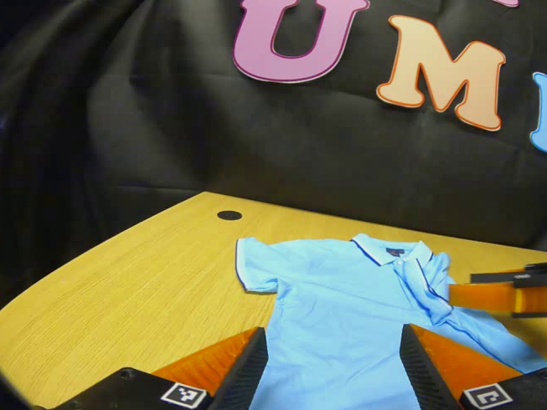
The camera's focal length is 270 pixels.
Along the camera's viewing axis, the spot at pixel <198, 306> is 285 millimeters out.
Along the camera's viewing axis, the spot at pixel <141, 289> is 300 millimeters out.
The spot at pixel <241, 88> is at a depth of 577 millimeters.
